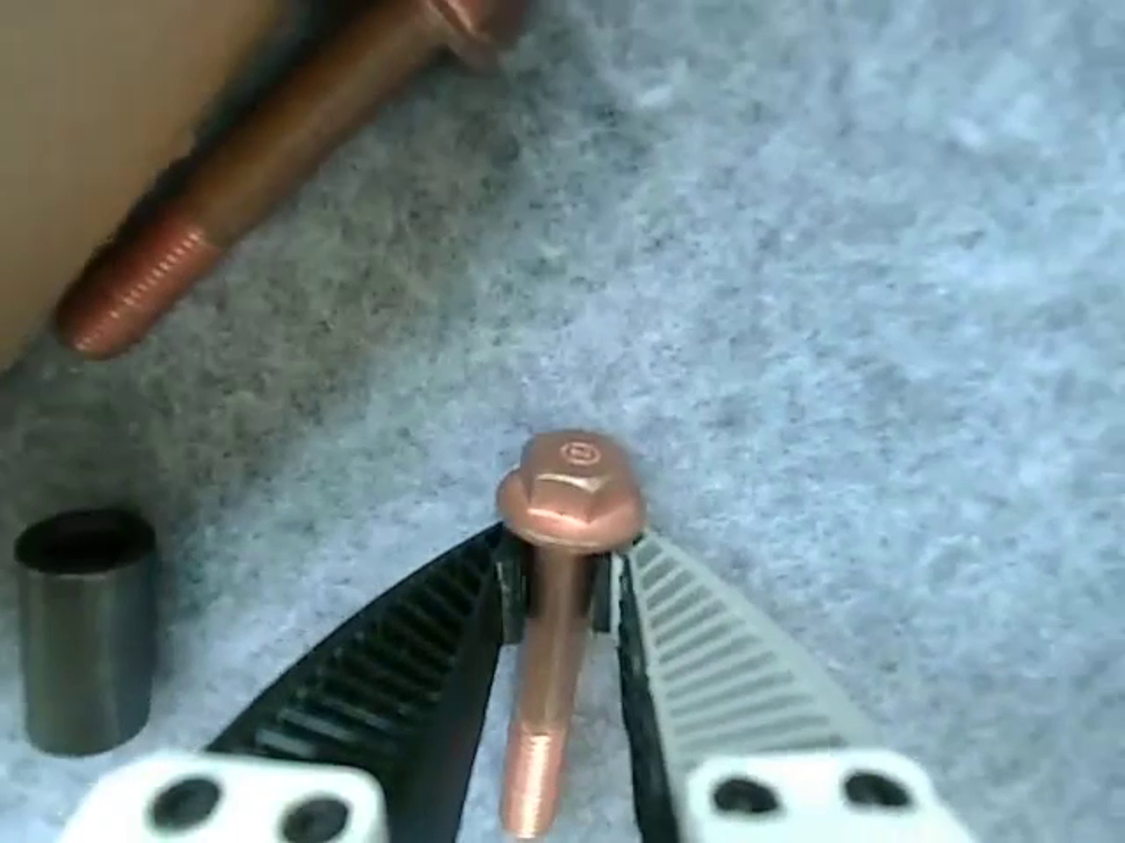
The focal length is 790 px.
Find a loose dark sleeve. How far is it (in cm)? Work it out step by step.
Position in the image: (87, 631)
Edges: (84, 509), (97, 751)
Size in the image = √((97 - 84)² + (751 - 509)²) = 242 px
Real size ≈ 3.7 cm
Depth = focal length × real size / size in the image = 790 × 3.7 / 242 = 12.1 cm
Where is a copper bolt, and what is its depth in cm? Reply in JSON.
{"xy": [559, 605], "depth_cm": 11.3}
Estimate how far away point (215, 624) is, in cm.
12.7
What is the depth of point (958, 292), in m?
0.10
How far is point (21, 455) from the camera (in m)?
0.12
